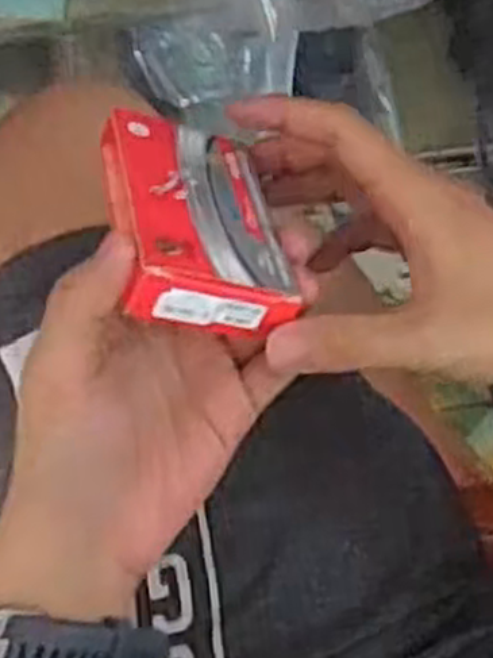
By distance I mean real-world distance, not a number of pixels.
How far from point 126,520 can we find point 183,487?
0.075 ft

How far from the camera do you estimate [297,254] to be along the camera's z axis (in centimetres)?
37.0

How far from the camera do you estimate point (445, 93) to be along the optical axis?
88.7 cm

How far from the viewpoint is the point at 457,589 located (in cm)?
46.7

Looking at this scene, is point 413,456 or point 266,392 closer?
point 266,392

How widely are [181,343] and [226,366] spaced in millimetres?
19

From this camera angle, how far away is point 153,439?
0.392m

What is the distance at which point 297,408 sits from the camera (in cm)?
51.5

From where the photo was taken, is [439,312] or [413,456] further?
[413,456]

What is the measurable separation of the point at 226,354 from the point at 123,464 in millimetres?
54

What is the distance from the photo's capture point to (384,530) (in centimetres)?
48.0

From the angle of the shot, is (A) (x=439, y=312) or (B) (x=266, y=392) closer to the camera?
(A) (x=439, y=312)

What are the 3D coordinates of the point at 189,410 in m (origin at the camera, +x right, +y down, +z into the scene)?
(-0.020, 0.029, 0.397)

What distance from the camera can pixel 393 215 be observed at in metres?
0.368

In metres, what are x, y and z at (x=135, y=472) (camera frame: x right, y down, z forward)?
(-0.038, 0.049, 0.385)

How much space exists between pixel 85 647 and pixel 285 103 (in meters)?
0.199

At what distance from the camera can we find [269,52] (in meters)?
0.884

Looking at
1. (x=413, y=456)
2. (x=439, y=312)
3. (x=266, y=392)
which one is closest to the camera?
(x=439, y=312)

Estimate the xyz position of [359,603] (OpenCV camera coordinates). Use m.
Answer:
(0.048, 0.113, 0.451)

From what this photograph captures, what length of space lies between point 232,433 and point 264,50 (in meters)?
0.554

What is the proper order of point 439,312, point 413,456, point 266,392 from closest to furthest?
point 439,312 → point 266,392 → point 413,456

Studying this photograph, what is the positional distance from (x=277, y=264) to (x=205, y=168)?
0.176ft

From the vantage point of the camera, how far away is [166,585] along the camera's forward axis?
45.6cm
